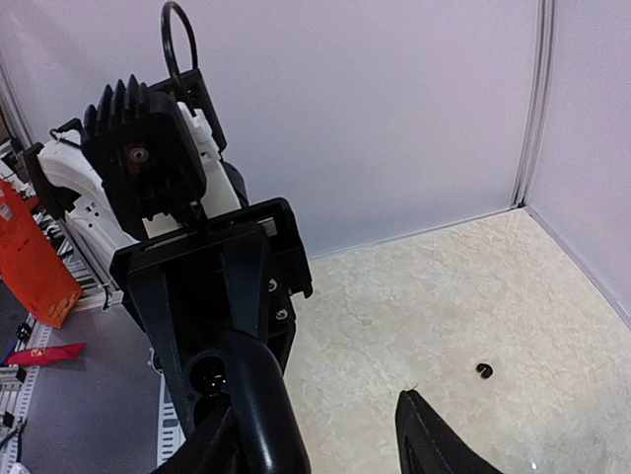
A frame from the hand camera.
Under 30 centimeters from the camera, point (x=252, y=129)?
no
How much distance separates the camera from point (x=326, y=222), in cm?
69.6 centimeters
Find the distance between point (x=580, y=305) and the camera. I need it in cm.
48.6 centimeters
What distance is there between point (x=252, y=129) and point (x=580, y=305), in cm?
67.8 centimeters
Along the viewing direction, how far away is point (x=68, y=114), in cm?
44.2 centimeters
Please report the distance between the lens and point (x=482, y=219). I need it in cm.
70.8 centimeters
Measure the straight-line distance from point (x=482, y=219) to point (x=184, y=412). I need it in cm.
74.7 centimeters
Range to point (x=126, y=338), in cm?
57.0 centimeters
